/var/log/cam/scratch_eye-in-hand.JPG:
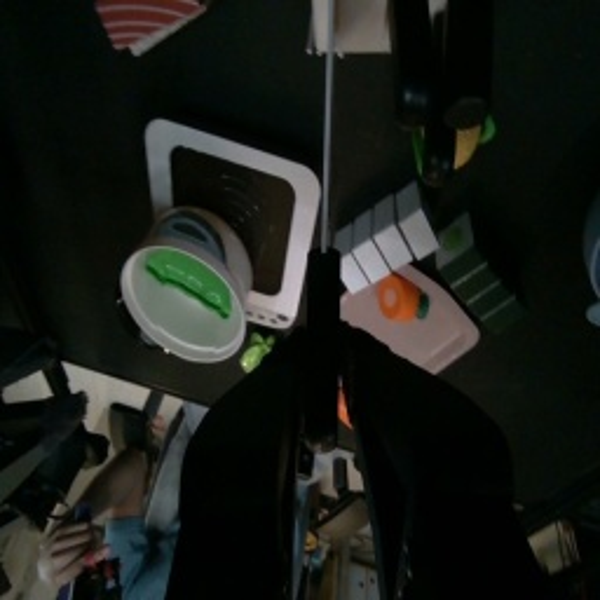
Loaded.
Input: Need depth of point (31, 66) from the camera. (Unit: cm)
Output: The camera is separated from point (31, 66) by 33.3 cm.
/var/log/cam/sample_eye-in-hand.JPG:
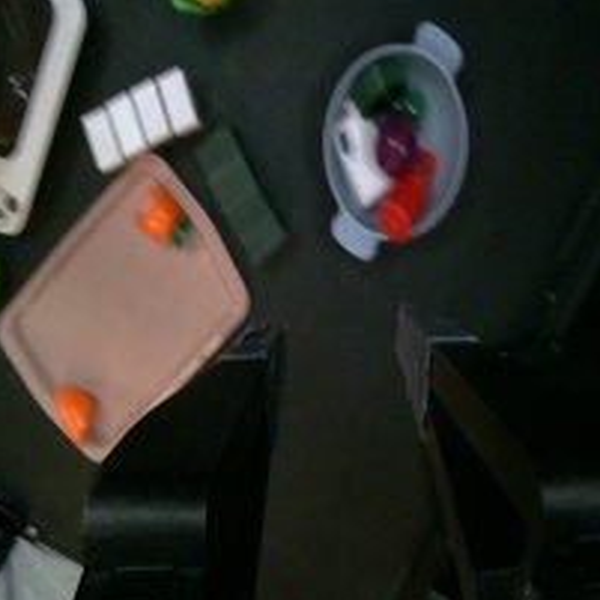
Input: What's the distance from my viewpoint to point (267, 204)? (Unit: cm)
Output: The picture puts point (267, 204) at a depth of 41.5 cm.
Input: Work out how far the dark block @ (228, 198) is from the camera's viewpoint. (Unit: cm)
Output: From where the picture was taken, the dark block @ (228, 198) is about 41.3 cm away.
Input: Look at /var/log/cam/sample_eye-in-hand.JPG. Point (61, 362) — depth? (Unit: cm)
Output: Point (61, 362) has a depth from the camera of 48.1 cm.
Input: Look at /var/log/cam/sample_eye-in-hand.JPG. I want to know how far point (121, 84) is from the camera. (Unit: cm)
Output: By my estimate, point (121, 84) is 43.1 cm from the camera.
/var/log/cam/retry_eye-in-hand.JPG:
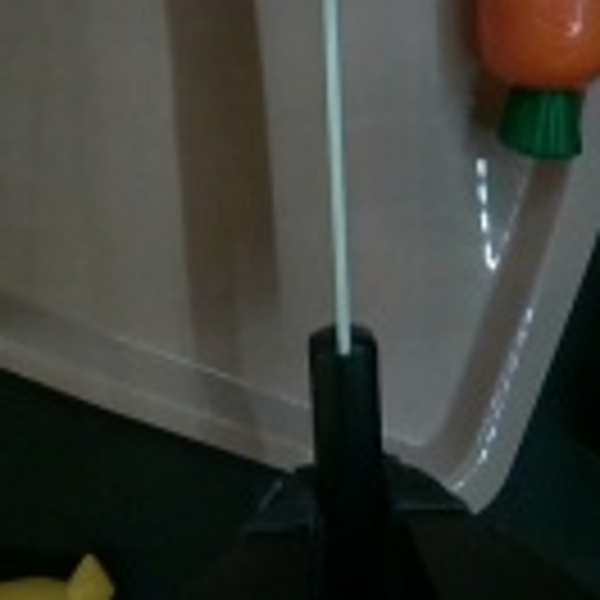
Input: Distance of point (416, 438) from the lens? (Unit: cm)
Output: Measured from the camera, point (416, 438) is 20.4 cm away.
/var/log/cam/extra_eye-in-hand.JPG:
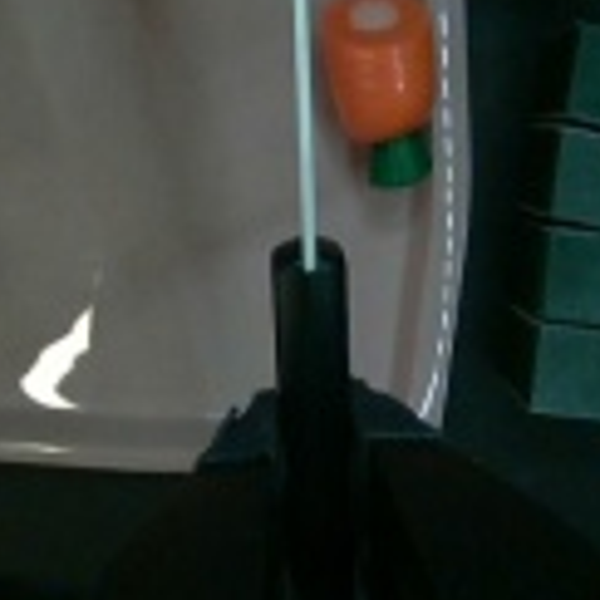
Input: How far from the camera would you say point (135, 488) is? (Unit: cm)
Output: Point (135, 488) sits 28.3 cm from the camera.
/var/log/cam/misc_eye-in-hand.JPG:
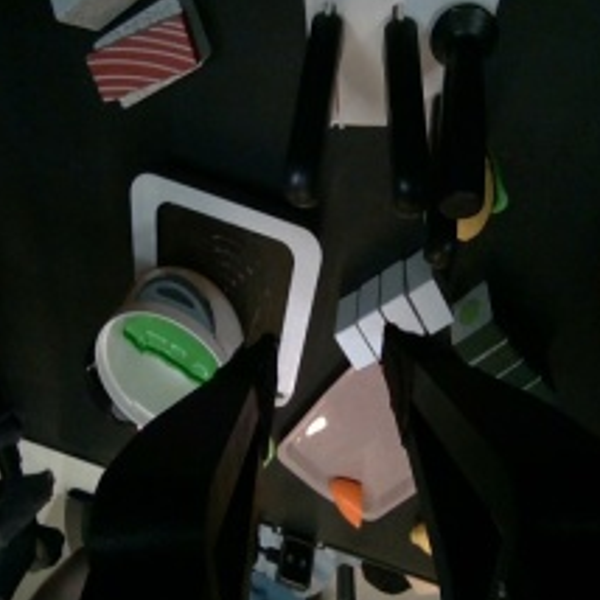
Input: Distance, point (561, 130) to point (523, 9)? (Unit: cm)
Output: The straight-line distance between point (561, 130) and point (523, 9) is 6.9 cm.
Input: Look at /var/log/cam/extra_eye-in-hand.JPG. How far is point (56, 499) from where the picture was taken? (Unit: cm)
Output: The distance from the camera to point (56, 499) is 28.4 cm.
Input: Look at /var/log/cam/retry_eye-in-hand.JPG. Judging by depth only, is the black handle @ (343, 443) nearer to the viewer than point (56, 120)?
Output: yes
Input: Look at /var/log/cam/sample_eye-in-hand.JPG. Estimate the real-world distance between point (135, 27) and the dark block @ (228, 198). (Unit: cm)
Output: The vector from point (135, 27) to the dark block @ (228, 198) has a length of 14.6 cm.
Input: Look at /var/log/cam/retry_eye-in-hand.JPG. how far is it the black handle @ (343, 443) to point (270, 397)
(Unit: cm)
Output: Point (270, 397) lies at a distance from the black handle @ (343, 443) of about 8.9 cm.
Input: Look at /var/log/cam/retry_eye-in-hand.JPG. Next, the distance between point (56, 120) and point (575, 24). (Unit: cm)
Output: distance from point (56, 120) to point (575, 24) is roughly 12.9 cm
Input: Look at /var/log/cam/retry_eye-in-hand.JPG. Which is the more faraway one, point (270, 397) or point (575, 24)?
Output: Of point (270, 397) and point (575, 24), the camera is farther from point (270, 397).
